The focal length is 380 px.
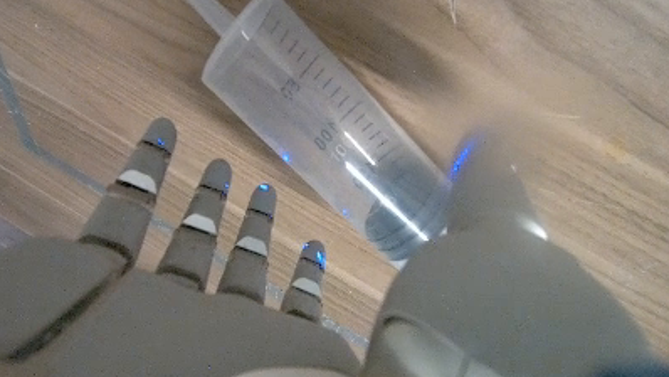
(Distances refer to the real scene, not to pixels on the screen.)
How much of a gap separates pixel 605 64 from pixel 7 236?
0.709 meters

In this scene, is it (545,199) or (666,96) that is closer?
(666,96)

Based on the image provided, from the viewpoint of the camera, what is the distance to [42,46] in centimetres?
25.3

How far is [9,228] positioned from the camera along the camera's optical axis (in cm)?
52.6

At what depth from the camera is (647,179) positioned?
0.174 meters

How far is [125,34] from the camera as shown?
0.221 m

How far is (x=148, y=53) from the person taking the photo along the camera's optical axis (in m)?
0.223

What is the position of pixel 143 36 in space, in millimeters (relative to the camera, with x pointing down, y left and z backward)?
(-83, 114, -216)

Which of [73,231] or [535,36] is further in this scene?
[73,231]

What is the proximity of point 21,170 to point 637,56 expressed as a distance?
0.525 metres

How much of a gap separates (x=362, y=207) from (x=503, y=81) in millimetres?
77

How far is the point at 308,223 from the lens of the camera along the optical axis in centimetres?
27.2

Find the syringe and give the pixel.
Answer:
(318,125)

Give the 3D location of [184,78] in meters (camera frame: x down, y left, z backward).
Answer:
(-0.062, 0.094, -0.226)

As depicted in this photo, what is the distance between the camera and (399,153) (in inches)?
6.82

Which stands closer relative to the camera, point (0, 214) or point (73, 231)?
point (73, 231)

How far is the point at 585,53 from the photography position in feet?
0.500

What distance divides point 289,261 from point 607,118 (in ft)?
0.739
